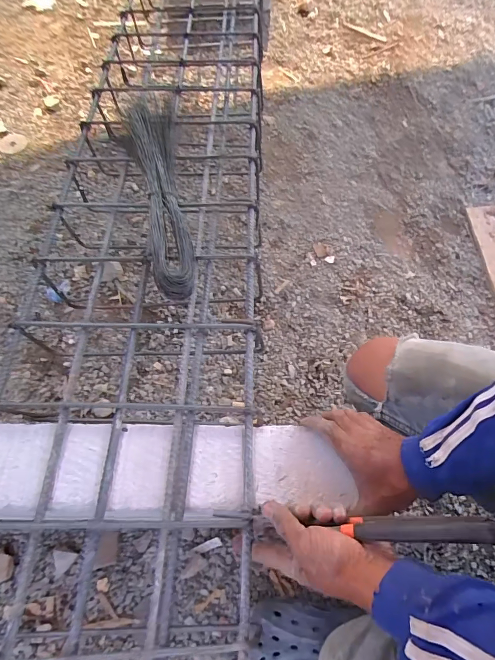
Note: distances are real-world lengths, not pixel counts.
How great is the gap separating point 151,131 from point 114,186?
0.312 meters

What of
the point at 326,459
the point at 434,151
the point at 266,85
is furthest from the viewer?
the point at 266,85

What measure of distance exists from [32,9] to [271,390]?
1.469m

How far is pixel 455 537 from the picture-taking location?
0.303 m

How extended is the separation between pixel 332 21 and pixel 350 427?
1.459 meters

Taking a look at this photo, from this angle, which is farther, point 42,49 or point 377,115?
point 42,49

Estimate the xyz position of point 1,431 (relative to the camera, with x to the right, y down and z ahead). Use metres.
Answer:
(-0.305, 0.126, 0.482)

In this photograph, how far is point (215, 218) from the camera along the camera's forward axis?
35.46 inches

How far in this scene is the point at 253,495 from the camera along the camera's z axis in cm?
43.0

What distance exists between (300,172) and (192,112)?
37.9 centimetres

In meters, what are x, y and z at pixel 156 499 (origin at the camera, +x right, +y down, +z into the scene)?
(-0.103, 0.194, 0.435)

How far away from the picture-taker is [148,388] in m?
0.720

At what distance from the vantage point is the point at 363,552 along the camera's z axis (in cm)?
32.8

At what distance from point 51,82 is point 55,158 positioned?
1.029 feet

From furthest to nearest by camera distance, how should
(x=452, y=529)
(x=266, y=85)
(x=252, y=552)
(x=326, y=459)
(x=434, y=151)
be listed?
(x=266, y=85) → (x=434, y=151) → (x=326, y=459) → (x=252, y=552) → (x=452, y=529)

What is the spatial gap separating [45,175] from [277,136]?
608 mm

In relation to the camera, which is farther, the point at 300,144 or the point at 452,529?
the point at 300,144

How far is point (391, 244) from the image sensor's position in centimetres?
87.5

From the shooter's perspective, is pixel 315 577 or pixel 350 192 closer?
pixel 315 577

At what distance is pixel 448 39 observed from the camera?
1.294m

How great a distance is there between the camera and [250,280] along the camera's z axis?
2.726ft

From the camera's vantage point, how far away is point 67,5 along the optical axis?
1.303 metres

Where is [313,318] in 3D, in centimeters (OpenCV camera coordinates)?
(13.6, -2.2, 78.3)
